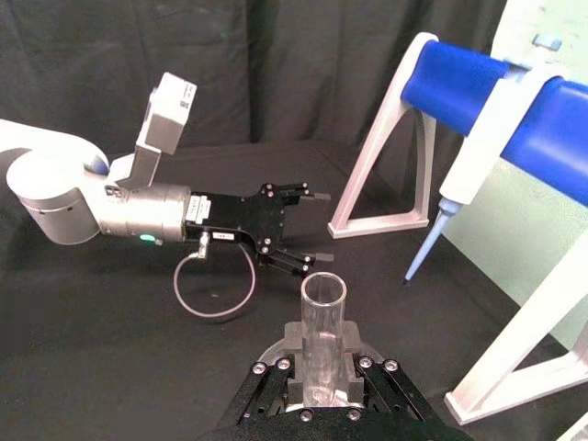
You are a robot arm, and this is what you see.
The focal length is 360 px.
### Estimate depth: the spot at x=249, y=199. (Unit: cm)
Roughly 38.0 cm from the viewpoint.

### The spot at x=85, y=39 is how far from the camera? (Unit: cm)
It's 61.1 cm away.

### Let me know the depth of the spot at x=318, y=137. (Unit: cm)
It's about 84.3 cm away.

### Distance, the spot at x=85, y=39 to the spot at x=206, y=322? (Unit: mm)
It's about 540 mm.

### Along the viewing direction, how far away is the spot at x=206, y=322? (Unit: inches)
Approximately 15.6 in.

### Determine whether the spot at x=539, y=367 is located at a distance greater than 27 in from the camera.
No

